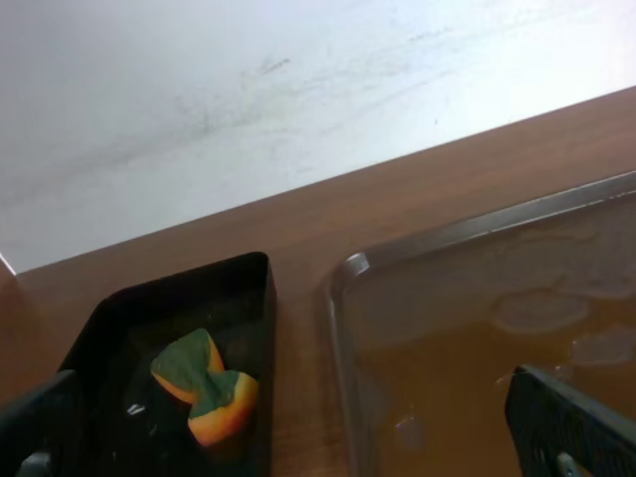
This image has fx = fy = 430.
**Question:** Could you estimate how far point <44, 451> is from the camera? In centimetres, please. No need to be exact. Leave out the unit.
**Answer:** 8

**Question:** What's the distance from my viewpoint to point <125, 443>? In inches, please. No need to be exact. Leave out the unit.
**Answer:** 12

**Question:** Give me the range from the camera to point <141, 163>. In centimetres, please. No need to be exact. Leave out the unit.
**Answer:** 60

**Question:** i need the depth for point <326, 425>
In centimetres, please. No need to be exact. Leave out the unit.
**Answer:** 28

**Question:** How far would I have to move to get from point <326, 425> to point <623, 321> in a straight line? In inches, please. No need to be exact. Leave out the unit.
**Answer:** 8

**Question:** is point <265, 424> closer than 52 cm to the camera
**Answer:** yes

